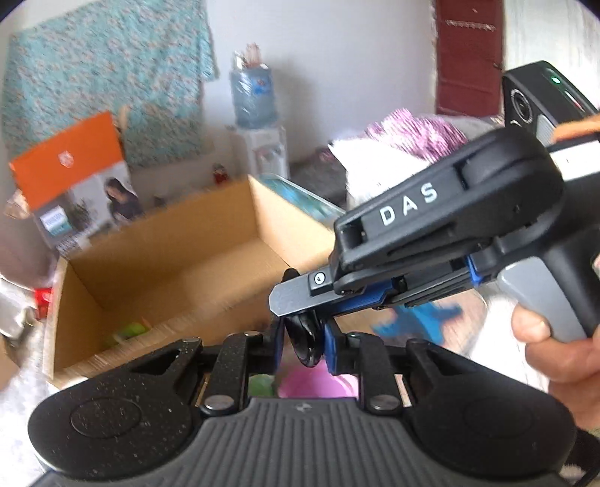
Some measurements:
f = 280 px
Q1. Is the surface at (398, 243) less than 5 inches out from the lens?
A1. yep

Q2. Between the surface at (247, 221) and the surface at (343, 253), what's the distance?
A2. 14 inches

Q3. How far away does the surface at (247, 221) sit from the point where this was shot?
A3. 17 inches

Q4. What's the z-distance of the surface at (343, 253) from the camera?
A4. 4 inches

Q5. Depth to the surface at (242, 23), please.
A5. 50 inches

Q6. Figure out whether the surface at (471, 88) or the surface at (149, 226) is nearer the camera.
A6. the surface at (149, 226)

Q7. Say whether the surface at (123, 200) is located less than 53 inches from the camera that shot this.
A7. yep

